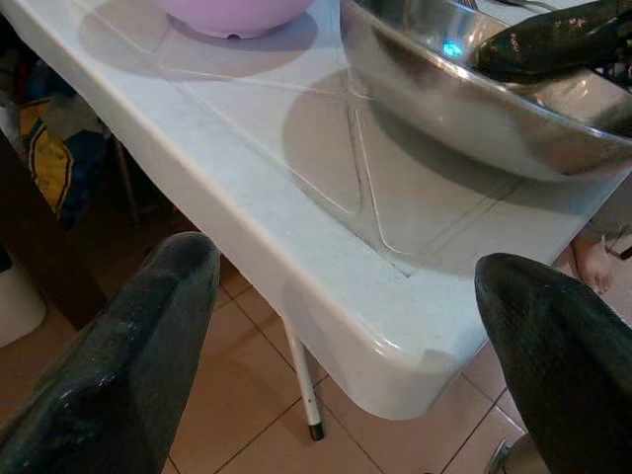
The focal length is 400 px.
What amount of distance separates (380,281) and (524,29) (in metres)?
0.179

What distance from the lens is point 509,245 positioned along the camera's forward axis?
0.164m

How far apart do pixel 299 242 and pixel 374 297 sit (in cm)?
3.6

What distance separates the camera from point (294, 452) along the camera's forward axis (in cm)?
79.3

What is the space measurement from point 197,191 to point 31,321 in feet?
2.944

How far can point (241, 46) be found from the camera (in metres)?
0.249

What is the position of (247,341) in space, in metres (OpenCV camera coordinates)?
(-0.161, 0.237, 0.909)

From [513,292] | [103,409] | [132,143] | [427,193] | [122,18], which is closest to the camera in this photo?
[103,409]

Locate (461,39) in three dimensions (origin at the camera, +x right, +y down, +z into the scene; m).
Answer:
(0.091, -0.126, 0.254)

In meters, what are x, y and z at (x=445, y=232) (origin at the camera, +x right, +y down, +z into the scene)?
(0.052, -0.002, 0.163)

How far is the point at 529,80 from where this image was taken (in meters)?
0.226

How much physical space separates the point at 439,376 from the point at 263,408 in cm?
78.6

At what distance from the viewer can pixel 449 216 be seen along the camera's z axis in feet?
0.557

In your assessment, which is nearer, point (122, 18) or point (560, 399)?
point (560, 399)

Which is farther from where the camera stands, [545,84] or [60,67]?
[60,67]

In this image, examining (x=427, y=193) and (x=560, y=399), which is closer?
(x=560, y=399)

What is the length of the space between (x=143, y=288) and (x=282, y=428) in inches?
32.96

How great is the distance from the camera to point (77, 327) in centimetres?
68.5

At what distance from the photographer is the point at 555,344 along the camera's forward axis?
6.9 centimetres

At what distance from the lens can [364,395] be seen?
0.151 metres

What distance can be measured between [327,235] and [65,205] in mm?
834

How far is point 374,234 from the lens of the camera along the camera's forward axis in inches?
6.22

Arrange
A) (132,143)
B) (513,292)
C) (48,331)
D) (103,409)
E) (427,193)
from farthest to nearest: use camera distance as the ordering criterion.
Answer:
(48,331) > (132,143) > (427,193) > (513,292) > (103,409)
